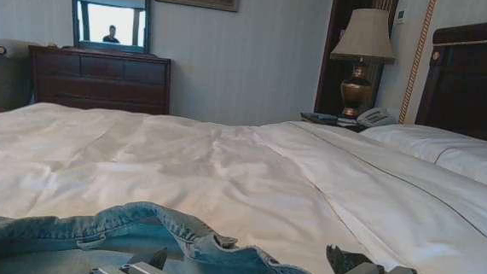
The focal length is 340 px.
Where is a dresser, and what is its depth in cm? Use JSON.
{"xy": [84, 78], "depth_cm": 287.5}
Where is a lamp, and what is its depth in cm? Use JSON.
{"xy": [365, 43], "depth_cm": 215.5}
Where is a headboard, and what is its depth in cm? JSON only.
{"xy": [466, 93], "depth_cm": 166.1}
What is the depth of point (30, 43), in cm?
278.5
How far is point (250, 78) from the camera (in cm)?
353.1
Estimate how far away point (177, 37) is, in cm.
330.9
